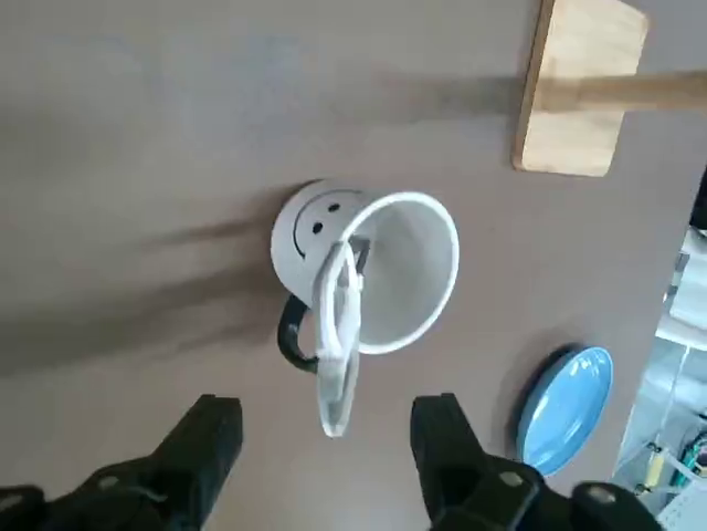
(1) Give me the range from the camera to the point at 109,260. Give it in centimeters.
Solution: 23.8 centimeters
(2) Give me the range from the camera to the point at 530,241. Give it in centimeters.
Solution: 45.2 centimeters
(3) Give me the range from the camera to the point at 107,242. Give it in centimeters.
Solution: 23.5 centimeters
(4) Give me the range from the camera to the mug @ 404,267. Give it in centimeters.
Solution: 29.5 centimeters
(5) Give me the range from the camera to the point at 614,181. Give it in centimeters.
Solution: 51.1 centimeters
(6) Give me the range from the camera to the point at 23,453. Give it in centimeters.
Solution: 24.3 centimeters
